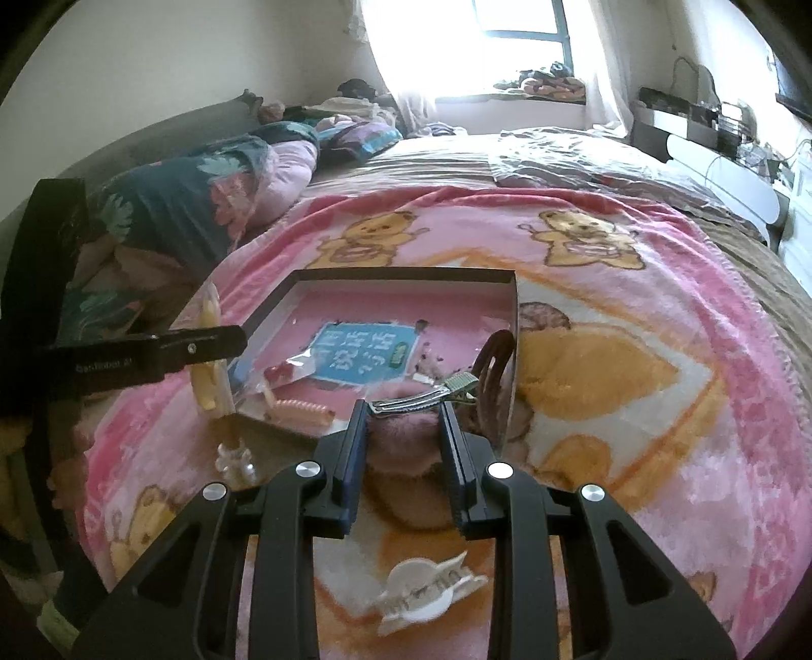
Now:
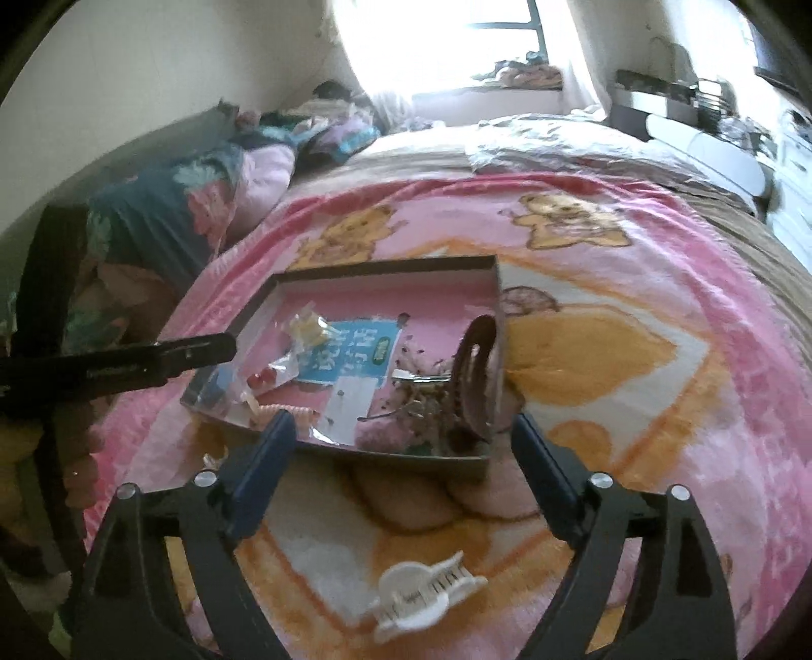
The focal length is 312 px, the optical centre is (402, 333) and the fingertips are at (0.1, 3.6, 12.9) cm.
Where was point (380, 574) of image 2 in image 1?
[389, 568]
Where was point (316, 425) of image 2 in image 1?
[332, 423]
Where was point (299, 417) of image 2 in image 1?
[314, 414]
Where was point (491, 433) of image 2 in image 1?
[502, 442]
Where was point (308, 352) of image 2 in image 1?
[326, 351]
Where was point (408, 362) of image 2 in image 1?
[427, 369]
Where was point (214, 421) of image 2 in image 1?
[230, 412]
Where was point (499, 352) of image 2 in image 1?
[512, 365]
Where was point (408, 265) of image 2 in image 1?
[428, 273]
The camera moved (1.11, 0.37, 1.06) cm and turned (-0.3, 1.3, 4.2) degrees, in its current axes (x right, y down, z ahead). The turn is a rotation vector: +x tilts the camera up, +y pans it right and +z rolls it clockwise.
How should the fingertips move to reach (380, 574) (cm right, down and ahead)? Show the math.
Same point in image 1: (389, 568)
Lens distortion: too large to triangulate
Depth ≈ 15.3 cm
Right of the camera ≈ -1.4 cm
Down from the camera ≈ 15.2 cm
Offset = (right, down, depth) - fingertips = (-1.4, 15.2, 15.3) - (0.1, 3.6, 12.9) = (-1.5, 11.6, 2.4) cm
Between the fingers? no
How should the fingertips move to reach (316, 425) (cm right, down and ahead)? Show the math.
Same point in image 1: (332, 423)
Lens distortion: too large to triangulate
Depth ≈ 24.6 cm
Right of the camera ≈ -7.2 cm
Down from the camera ≈ 7.7 cm
Offset = (right, down, depth) - fingertips = (-7.2, 7.7, 24.6) - (0.1, 3.6, 12.9) = (-7.3, 4.1, 11.7) cm
Between the fingers? no
